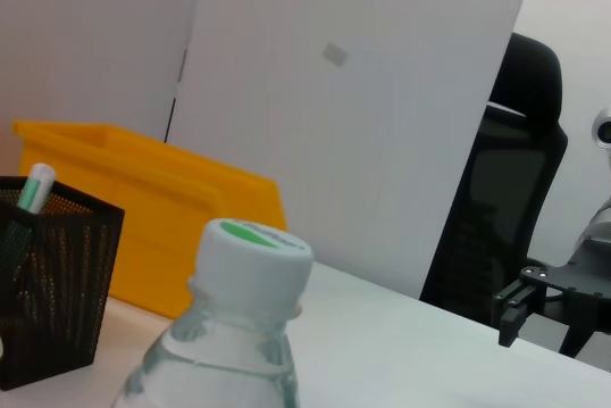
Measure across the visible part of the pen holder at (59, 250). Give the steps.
True size ~ 12.5 cm
Endpoints: (61, 184), (61, 373)
Apparent size = 373 - 184 = 189 px
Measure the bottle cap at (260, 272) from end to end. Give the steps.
True size ~ 3.1 cm
Endpoints: (198, 251), (304, 287)
Apparent size = sqrt((304 - 198)**2 + (287 - 251)**2) = 112 px
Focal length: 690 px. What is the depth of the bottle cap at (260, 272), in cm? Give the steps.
Depth = focal length * true size / apparent size = 690 * 3.1 / 112 = 19.1 cm
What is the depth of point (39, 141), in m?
0.56
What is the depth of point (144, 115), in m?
0.87
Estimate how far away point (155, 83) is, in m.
0.87
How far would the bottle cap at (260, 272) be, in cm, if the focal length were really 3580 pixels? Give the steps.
Depth = focal length * true size / apparent size = 3580 * 3.1 / 112 = 99.1 cm
